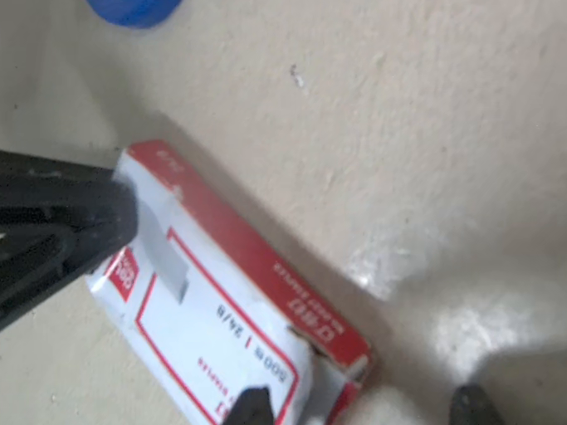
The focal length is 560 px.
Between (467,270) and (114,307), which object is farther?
(114,307)

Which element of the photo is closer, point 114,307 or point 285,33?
point 285,33

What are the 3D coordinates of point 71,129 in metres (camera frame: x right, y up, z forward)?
(-0.059, 0.023, 0.167)

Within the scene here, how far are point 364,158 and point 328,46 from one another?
22 mm

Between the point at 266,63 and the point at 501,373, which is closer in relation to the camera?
the point at 501,373

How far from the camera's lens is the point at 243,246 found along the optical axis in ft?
0.40

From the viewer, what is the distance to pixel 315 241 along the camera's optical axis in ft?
0.38

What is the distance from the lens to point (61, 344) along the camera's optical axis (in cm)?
18.9

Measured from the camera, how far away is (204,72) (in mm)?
128

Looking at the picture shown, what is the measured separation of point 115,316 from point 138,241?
1.9cm

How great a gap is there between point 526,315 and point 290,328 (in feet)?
0.14

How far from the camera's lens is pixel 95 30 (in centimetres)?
15.3

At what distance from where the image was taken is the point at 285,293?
116 millimetres

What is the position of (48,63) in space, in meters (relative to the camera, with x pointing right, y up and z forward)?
(-0.067, 0.042, 0.169)

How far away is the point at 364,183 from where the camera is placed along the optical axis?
0.11 m

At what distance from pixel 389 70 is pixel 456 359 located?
0.161ft

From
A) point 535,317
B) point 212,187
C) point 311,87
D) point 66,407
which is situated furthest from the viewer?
point 66,407

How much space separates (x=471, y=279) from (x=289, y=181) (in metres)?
0.04

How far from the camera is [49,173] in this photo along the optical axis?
12.9 centimetres

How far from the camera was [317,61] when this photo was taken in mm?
107

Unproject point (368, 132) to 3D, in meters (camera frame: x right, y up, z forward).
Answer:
(0.016, 0.014, 0.103)

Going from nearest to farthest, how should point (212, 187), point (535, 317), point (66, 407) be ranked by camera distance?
point (535, 317) < point (212, 187) < point (66, 407)
